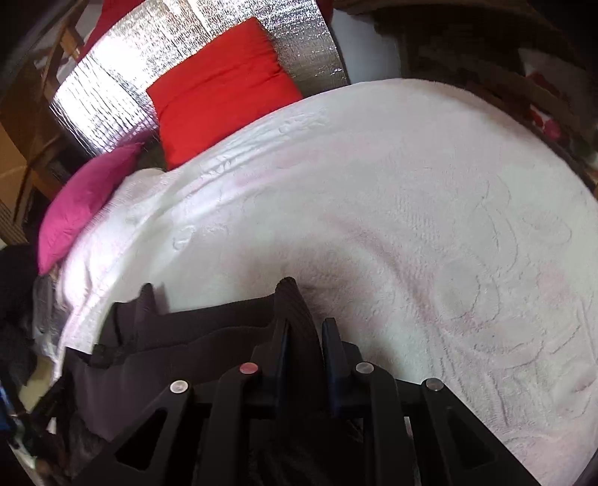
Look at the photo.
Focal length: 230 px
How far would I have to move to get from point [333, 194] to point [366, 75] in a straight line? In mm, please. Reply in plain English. About 760 millimeters.
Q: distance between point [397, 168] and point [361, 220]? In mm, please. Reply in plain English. Just about 70 millimeters.
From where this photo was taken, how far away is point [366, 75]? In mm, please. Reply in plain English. Around 599 millimeters.
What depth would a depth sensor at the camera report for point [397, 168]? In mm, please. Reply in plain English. 187 millimeters from the camera.
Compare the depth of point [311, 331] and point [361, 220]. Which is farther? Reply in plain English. Point [361, 220], I'd say.
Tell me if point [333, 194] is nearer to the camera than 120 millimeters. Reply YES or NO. NO
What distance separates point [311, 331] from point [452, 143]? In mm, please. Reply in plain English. Approximately 233 millimeters.
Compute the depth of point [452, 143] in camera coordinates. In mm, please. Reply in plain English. 181 millimeters or so.
